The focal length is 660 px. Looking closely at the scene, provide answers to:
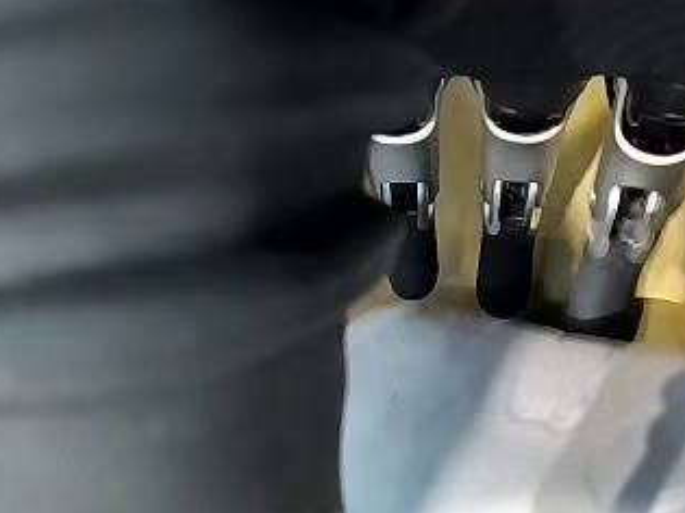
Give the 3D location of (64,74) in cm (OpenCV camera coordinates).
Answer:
(-1.5, -1.0, 4.2)

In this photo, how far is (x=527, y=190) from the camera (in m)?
0.138

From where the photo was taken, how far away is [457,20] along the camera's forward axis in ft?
0.202

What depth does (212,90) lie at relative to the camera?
1.73 inches

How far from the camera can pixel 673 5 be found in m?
0.061

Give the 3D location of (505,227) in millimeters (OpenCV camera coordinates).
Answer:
(37, -7, 148)

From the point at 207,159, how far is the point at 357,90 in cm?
1.3

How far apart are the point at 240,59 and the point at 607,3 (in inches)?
1.44

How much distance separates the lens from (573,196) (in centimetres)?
16.0

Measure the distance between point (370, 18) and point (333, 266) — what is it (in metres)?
0.018

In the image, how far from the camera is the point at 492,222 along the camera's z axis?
0.149m

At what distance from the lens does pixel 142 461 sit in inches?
1.96

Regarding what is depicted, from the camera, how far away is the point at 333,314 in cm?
5.3

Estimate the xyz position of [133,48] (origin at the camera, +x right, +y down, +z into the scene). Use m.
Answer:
(-0.012, -0.012, 0.042)

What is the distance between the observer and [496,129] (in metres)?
0.128
